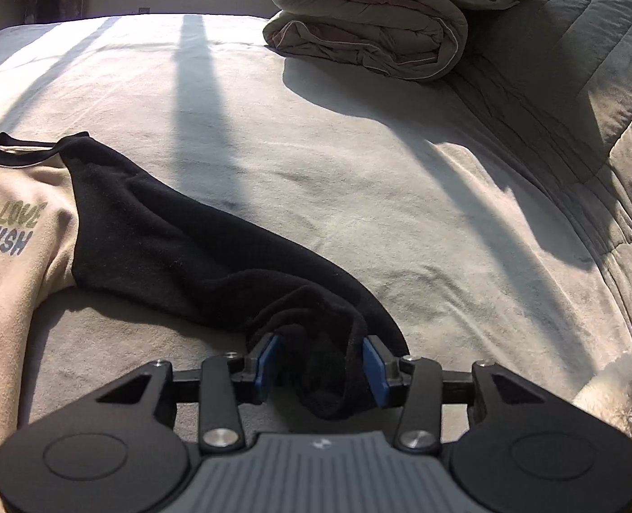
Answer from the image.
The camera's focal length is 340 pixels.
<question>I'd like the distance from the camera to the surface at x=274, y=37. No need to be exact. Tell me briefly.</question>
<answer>Roughly 71 cm.</answer>
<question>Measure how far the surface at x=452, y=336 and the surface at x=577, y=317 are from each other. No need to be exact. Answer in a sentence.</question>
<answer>They're about 18 cm apart.</answer>
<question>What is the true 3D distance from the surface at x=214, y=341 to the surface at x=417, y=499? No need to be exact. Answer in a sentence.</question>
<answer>My estimate is 17 cm.</answer>
